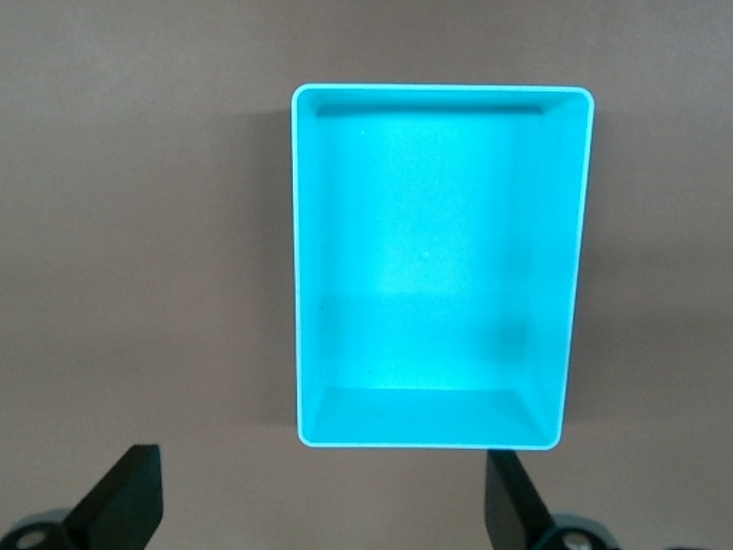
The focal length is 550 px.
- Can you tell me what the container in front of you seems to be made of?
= It seems to be made of plastic.
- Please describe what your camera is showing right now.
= An empty bright blue rectangular bin sits on a plain grey-brown surface, with two dark gripper fingers showing at the bottom edge.
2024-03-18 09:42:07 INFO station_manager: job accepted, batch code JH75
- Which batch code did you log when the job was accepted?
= The batch code logged was JH75.
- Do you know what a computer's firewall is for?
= A firewall filters network traffic to block unwanted or unauthorised connections.
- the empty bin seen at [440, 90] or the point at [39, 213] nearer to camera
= empty bin seen at [440, 90]
